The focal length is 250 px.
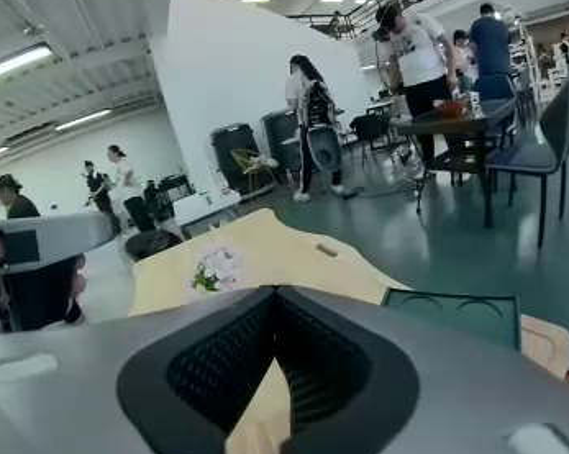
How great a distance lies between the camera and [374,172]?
110.78 inches

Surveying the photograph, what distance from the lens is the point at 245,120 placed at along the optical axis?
10.904ft

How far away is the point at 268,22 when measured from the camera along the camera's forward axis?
325.9cm

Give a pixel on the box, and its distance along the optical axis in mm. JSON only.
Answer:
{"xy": [458, 318], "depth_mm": 368}

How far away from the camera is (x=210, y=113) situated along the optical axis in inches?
118.60

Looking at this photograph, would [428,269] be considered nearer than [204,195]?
Yes

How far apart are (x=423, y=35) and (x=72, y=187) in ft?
21.066

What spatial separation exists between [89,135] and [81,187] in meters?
1.148

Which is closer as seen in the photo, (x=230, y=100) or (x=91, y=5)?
(x=91, y=5)

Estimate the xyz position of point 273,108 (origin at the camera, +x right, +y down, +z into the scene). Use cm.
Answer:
(-18.1, -182.5, 354.9)

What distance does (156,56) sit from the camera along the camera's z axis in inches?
86.65

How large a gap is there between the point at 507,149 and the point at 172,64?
321.5 centimetres

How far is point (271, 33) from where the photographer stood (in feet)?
10.899

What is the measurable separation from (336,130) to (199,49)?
93.65 inches

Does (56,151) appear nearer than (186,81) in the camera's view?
No

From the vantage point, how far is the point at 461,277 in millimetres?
1062

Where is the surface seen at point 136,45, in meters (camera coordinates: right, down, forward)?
(-1.951, -2.247, 2.342)

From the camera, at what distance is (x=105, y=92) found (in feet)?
11.544
